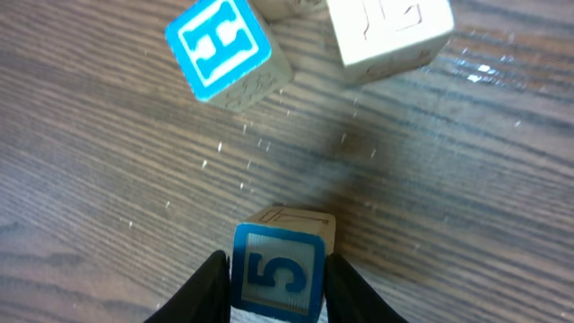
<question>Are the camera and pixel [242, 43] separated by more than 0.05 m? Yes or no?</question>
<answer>yes</answer>
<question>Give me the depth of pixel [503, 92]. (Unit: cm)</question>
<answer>~10.1 cm</answer>
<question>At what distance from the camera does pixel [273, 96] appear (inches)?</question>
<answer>~4.8 in</answer>
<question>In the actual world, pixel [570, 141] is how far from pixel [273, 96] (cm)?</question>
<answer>~10.6 cm</answer>
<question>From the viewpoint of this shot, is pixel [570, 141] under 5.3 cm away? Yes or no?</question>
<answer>no</answer>
